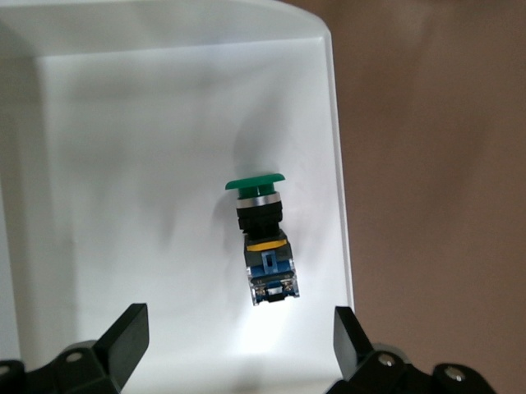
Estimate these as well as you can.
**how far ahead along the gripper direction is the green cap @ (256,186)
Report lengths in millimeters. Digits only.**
51

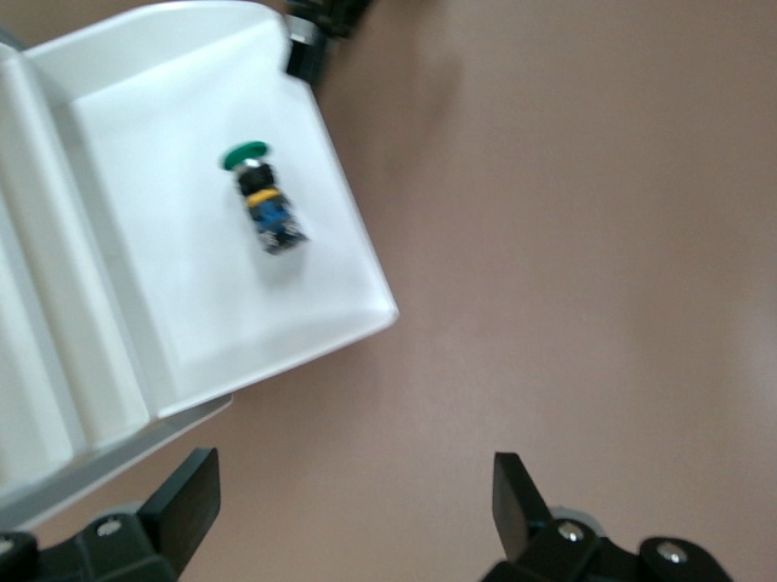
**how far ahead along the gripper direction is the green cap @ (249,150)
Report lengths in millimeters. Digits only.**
192

